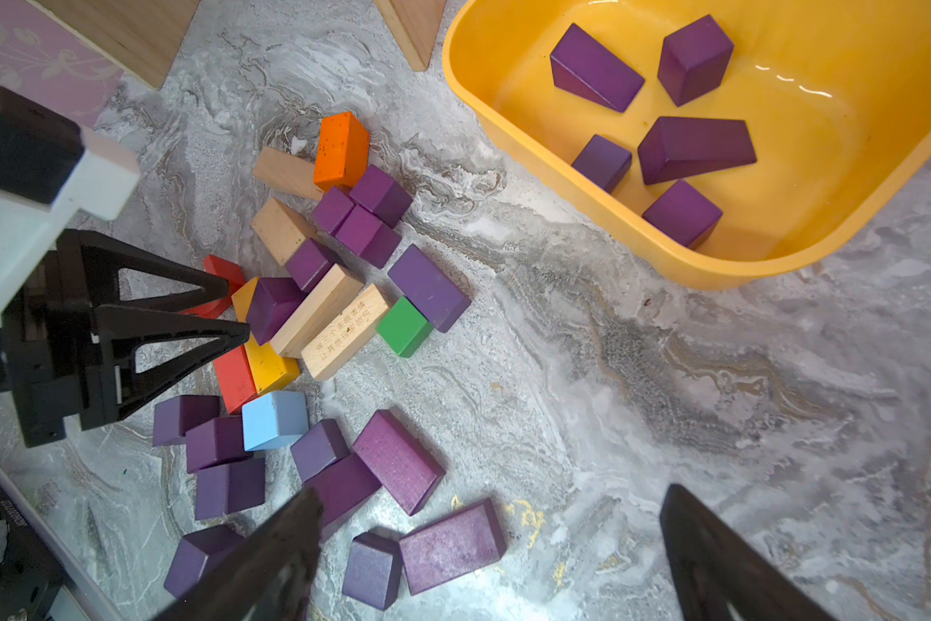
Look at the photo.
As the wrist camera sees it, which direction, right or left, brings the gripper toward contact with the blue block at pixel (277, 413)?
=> Left
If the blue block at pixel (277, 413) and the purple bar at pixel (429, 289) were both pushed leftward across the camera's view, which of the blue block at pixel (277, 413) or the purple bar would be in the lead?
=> The blue block
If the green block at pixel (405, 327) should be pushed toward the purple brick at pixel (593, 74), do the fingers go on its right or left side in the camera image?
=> Left
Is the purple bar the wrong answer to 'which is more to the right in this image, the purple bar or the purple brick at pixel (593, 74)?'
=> Yes
